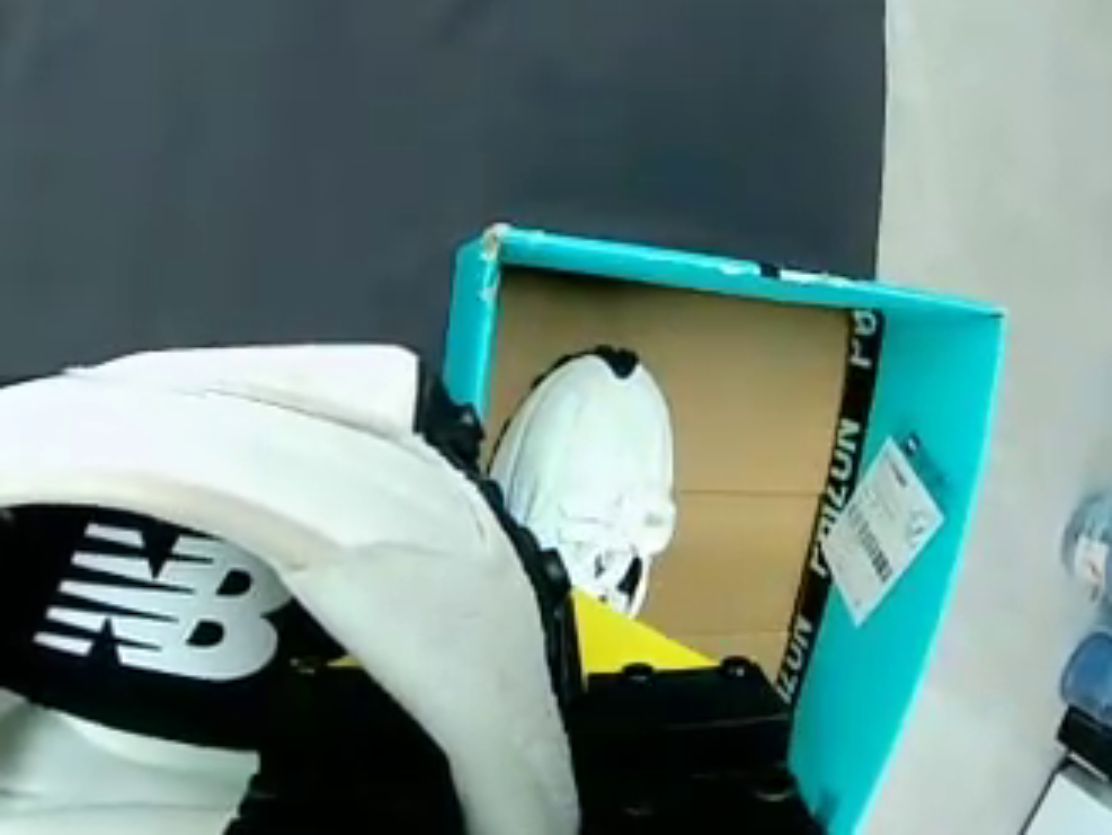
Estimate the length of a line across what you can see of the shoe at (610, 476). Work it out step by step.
Actual span ≈ 11.3 cm
Edges: (531, 389), (667, 539)
Apparent span = √((667 − 531)² + (539 − 389)²) = 202 px
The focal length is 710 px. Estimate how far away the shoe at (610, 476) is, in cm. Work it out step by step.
Distance = focal length × actual span / apparent span = 710 × 11.3 / 202 = 39.7 cm
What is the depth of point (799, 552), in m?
0.487
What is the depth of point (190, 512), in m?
0.071
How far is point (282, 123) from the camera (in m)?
0.403
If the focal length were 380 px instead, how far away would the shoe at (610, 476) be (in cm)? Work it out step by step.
Distance = focal length × actual span / apparent span = 380 × 11.3 / 202 = 21.3 cm
